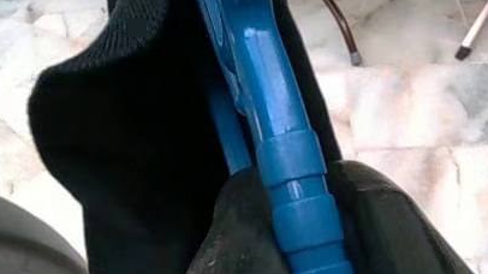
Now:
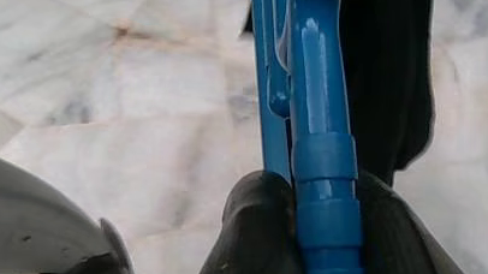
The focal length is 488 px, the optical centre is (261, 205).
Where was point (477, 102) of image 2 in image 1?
[476, 204]
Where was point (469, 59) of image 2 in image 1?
[473, 162]
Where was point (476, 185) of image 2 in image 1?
out of view
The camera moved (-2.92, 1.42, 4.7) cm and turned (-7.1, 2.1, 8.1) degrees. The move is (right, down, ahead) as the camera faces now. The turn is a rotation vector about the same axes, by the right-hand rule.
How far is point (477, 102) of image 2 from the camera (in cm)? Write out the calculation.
In image 1: (476, 204)
Lens distortion: small
Without the rotation = (476, 204) rotated by (7.1, -2.1, -8.1) degrees = (451, 115)
Disparity in x = 451 - 477 = -26 px
Pixels from centre = 451 - 261 = 190 px
Depth = (focal length * move right - pixels from centre * move ahead) / disparity = (488 * (-2.92) - 190 * 4.7) / (-26) = (-1424.96 - 893) / (-26) = -2317.96 / (-26) = 89.2 cm
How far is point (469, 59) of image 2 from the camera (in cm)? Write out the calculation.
In image 1: (473, 162)
Lens distortion: small
Without the rotation = (473, 162) rotated by (7.1, -2.1, -8.1) degrees = (444, 73)
Disparity in x = 444 - 469 = -25 px
Pixels from centre = 444 - 261 = 183 px
Depth = (focal length * move right - pixels from centre * move ahead) / disparity = (488 * (-2.92) - 183 * 4.7) / (-25) = (-1424.96 - 860.1) / (-25) = -2285.06 / (-25) = 91.4 cm
